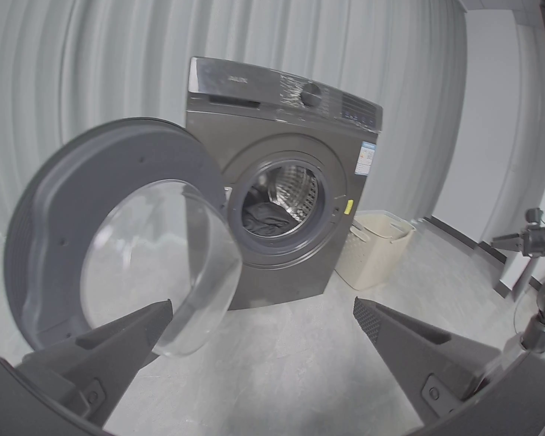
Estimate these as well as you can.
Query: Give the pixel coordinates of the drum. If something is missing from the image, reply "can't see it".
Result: (267,217)
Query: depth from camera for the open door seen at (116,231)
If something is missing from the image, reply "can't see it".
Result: 18.3 cm
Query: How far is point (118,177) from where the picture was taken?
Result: 17.3 cm
